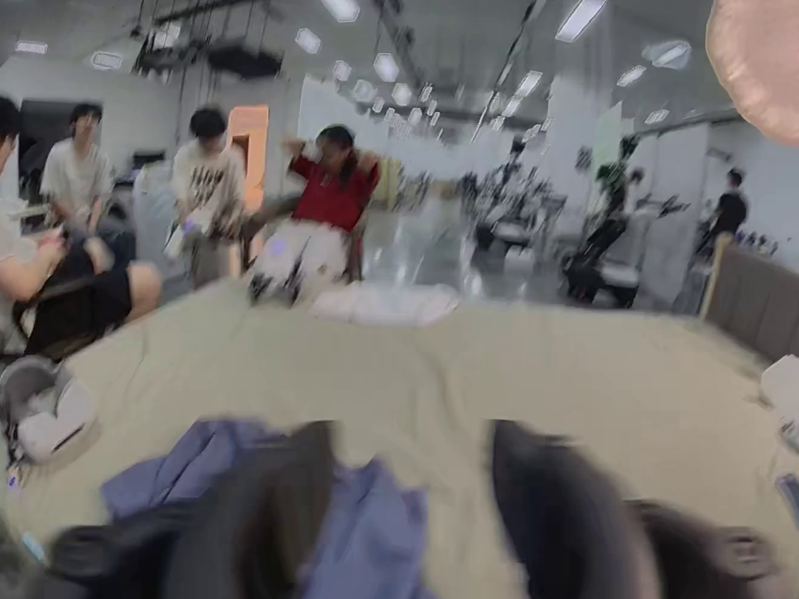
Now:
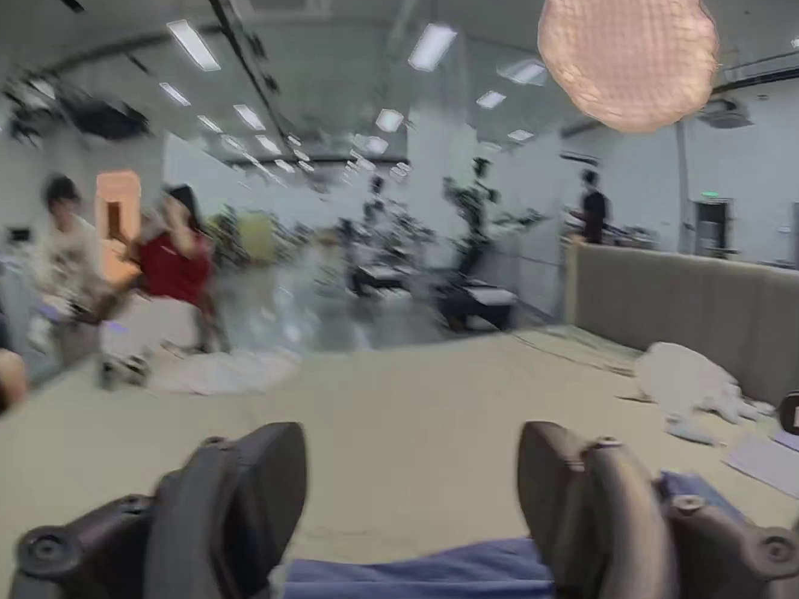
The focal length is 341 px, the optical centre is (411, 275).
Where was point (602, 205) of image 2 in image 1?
[742, 208]
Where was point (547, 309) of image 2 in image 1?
[669, 298]
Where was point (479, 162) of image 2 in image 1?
[628, 142]
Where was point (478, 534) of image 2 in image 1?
[640, 489]
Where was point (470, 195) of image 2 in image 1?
[614, 174]
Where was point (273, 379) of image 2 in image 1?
[437, 320]
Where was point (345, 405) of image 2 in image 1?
[512, 354]
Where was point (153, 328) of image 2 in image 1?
[309, 252]
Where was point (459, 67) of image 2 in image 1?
[604, 42]
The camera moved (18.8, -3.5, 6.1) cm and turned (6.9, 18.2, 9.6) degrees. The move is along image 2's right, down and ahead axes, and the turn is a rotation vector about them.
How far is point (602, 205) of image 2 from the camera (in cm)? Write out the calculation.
Same point in image 1: (742, 208)
Lens distortion: too large to triangulate
Depth ≈ 398.5 cm
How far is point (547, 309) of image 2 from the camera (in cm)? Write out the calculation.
Same point in image 1: (669, 298)
Lens distortion: too large to triangulate
Depth ≈ 321.1 cm
